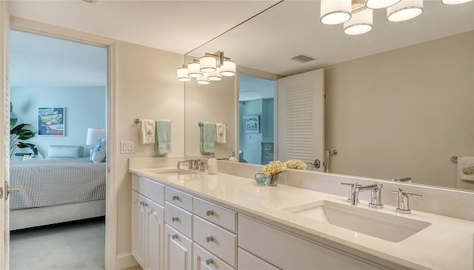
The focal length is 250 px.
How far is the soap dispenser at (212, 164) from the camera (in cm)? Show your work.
Edges: (212, 153), (212, 174)
Actual size ≈ 18.9 cm
Size in the image = 174 - 153 = 21 px
Depth = focal length × actual size / size in the image = 250 × 18.9 / 21 = 225.0 cm
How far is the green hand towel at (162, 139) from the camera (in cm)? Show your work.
Edges: (163, 119), (163, 154)
Actual size ≈ 35.8 cm
Size in the image = 154 - 119 = 35 px
Depth = focal length × actual size / size in the image = 250 × 35.8 / 35 = 255.7 cm
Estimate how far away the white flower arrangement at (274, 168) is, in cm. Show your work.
Edges: (262, 170), (286, 165)
Actual size ≈ 15.9 cm
Size in the image = √((286 - 262)² + (170 - 165)²) = 25 px
Depth = focal length × actual size / size in the image = 250 × 15.9 / 25 = 159.0 cm
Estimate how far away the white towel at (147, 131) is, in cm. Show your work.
Edges: (147, 119), (147, 144)
Actual size ≈ 24.4 cm
Size in the image = 144 - 119 = 25 px
Depth = focal length × actual size / size in the image = 250 × 24.4 / 25 = 244.0 cm
